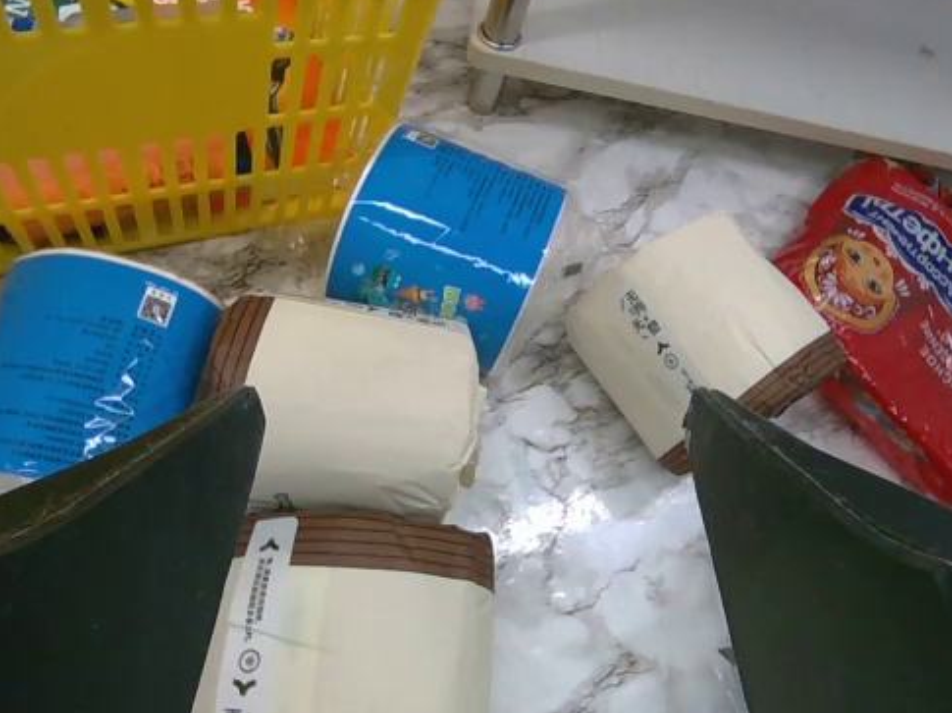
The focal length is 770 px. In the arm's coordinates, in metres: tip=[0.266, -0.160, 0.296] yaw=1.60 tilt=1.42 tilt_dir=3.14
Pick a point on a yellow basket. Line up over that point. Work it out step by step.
Yellow basket: at (148, 38)
Going straight down, the gripper lands at: (381, 590)
Error right in the picture ≈ -0.115 m
Error up in the picture ≈ 0.185 m
Picture right, in the arm's axes = (cos(yaw), sin(yaw)) = (cos(1.60), sin(1.60)) = (-0.029, 1.000)
Picture up, in the arm's axes = (-sin(yaw), cos(yaw)) = (-1.000, -0.029)
Move = error right × picture right + error up × picture up = -0.115 × (-0.029, 1.000) + 0.185 × (-1.000, -0.029) = (-0.182, -0.120) m
Goal = tip + move = (0.266, -0.160) + (-0.182, -0.120) = (0.084, -0.280) m
Length of the move = √((-0.182)² + (-0.120)²) = 0.218 m
Already lined up (within 0.02 m)? 0.218 ≥ 0.02, so no
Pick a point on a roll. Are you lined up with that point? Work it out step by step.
Roll: at (697, 313)
Going straight down, the gripper lands at: (381, 590)
Error right in the picture ≈ 0.150 m
Error up in the picture ≈ 0.144 m
Picture right, in the arm's axes = (cos(yaw), sin(yaw)) = (cos(1.60), sin(1.60)) = (-0.029, 1.000)
Picture up, in the arm's axes = (-sin(yaw), cos(yaw)) = (-1.000, -0.029)
Move = error right × picture right + error up × picture up = 0.150 × (-0.029, 1.000) + 0.144 × (-1.000, -0.029) = (-0.148, 0.146) m
Goal = tip + move = (0.266, -0.160) + (-0.148, 0.146) = (0.118, -0.014) m
Length of the move = √((-0.148)² + 0.146²) = 0.208 m
Lined up (within 0.02 m)? 0.208 ≥ 0.02, so no
